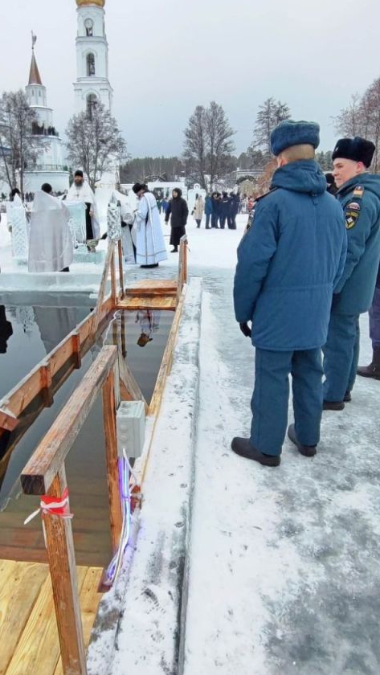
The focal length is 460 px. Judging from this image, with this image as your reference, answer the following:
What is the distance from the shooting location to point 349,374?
3.44 m

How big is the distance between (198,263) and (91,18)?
2394 inches

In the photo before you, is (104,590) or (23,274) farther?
(23,274)

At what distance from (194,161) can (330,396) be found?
1911 inches

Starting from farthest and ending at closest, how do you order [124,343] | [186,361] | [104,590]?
[124,343], [186,361], [104,590]

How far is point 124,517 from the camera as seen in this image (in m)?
1.86

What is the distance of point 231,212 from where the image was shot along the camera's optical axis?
2061cm

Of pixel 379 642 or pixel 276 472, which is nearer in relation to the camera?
pixel 379 642

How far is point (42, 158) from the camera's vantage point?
58.4 meters

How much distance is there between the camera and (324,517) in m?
2.32

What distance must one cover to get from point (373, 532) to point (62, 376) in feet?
13.2

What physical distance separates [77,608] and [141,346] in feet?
17.3

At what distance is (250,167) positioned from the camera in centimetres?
6896

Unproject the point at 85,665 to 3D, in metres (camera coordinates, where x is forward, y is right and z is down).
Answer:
(1.31, -0.30, 0.94)

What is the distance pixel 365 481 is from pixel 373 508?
23 cm

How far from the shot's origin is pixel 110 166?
3955 cm

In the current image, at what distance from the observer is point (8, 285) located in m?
8.93

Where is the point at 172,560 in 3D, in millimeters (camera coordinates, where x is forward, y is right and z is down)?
(1773, -72, 852)

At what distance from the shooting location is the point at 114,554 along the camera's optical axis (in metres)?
1.84

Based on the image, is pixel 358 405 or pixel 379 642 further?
pixel 358 405

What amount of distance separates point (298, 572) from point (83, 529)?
1.46 meters

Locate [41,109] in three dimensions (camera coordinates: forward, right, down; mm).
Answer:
(64407, -21203, -32384)

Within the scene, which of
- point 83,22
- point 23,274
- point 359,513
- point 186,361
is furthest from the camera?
point 83,22
